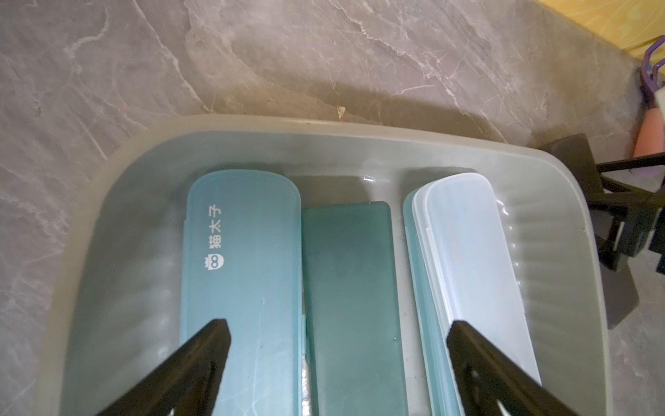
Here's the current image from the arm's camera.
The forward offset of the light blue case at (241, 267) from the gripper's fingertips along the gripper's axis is 5 cm.
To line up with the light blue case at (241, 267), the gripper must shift left.
